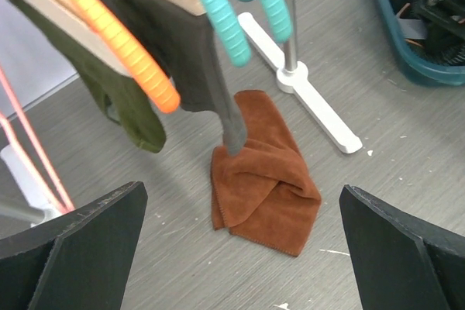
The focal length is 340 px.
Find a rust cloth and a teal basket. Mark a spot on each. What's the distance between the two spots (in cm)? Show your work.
Rust cloth: pixel (266, 194), depth ~ 51.6 cm
Teal basket: pixel (425, 74), depth ~ 52.9 cm
Gap across the image ~ 31.7 cm
Depth gap = 52.9 - 51.6 = 1.3 cm
Straight-line distance = sqrt(gap across the image**2 + depth gap**2) = sqrt(31.7**2 + 1.3**2) = 31.7 cm
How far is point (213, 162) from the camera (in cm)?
55.1
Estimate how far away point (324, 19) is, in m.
0.692
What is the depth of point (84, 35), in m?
0.201
